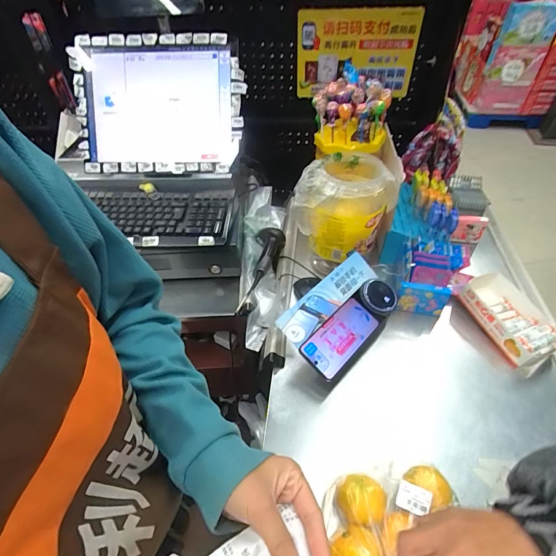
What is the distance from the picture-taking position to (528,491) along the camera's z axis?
289 millimetres

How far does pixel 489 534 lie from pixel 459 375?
1.253 feet

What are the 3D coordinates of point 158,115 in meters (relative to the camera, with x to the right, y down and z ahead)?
(-0.258, -0.352, 0.740)

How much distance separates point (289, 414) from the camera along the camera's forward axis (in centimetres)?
57.0

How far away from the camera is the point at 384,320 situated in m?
0.623

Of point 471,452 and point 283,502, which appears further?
point 471,452

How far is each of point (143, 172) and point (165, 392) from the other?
586 mm

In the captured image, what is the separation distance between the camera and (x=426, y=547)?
0.277 metres

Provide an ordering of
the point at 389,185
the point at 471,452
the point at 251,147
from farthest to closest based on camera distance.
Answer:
1. the point at 251,147
2. the point at 389,185
3. the point at 471,452

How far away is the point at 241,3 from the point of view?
896mm

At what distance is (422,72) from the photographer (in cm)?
84.3

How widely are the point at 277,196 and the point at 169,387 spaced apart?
0.995 metres

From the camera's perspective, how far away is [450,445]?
53.0 centimetres

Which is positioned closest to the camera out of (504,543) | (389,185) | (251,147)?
(504,543)

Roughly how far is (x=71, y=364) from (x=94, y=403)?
0.105ft

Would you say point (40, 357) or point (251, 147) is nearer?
point (40, 357)

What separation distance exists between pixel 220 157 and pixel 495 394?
2.239 feet

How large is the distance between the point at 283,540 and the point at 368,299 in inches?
17.83

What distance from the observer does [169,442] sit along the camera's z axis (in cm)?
30.7

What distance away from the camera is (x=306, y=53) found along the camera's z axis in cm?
93.3

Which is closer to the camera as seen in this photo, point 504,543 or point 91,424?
point 91,424

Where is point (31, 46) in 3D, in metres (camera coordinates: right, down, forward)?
(-0.677, -0.633, 0.935)

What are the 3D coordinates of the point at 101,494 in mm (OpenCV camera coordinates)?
(-128, 157, 248)
